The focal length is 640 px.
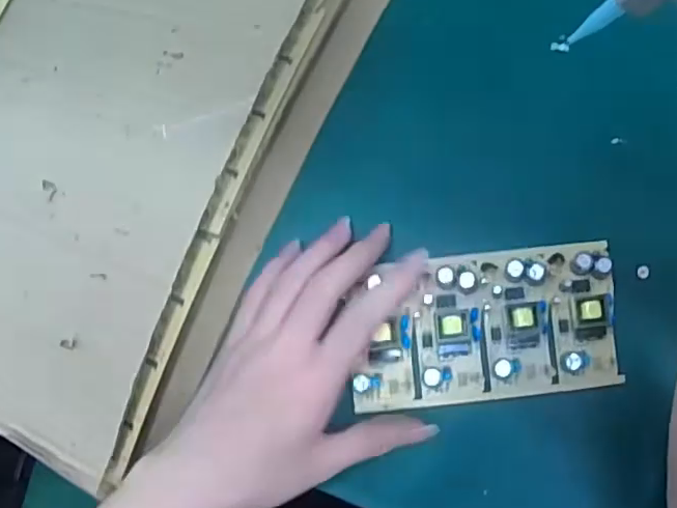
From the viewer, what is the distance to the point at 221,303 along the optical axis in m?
0.339

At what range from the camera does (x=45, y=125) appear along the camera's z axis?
1.091 feet

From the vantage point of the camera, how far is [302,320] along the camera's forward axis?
0.298m

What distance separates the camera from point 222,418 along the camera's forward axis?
0.282m

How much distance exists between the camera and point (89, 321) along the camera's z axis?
11.81 inches

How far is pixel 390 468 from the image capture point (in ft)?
1.034
